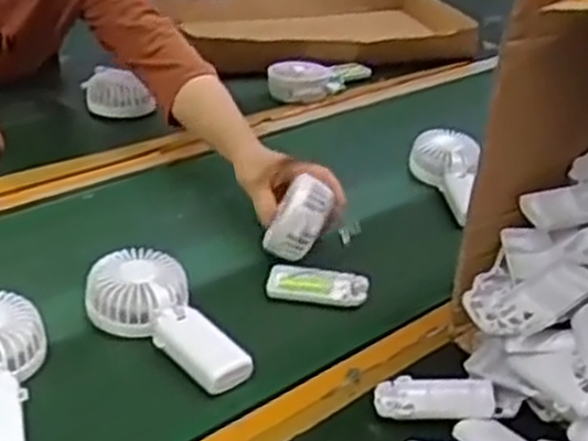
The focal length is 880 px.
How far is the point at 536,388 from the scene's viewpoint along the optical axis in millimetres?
679

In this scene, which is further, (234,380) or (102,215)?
(102,215)

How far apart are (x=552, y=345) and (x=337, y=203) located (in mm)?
294

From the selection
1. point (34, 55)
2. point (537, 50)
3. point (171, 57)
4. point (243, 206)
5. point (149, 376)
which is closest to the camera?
point (537, 50)

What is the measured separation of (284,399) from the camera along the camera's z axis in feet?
2.36

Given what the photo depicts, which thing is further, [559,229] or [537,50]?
[559,229]

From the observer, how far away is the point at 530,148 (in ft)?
2.42

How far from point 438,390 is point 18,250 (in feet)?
1.45

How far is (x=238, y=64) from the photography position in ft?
4.30

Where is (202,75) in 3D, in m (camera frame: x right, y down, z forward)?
(-0.107, -0.170, 1.045)

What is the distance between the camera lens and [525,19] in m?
0.65

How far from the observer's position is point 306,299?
83.9 centimetres

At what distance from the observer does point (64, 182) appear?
1.03 m

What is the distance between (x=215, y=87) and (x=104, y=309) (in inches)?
13.67

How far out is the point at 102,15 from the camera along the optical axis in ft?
3.81

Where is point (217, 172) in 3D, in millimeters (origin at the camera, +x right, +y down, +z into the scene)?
(-90, -57, 1062)

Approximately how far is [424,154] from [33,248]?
48.1 centimetres

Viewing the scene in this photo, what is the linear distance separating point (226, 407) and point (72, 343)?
148mm

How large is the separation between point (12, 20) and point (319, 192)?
56.7cm

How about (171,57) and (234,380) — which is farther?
(171,57)

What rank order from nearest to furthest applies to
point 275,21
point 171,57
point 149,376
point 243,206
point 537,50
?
point 537,50 < point 149,376 < point 243,206 < point 171,57 < point 275,21

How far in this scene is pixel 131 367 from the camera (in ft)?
2.47

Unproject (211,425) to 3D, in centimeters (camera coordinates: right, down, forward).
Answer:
(-6.5, 16.3, 71.0)
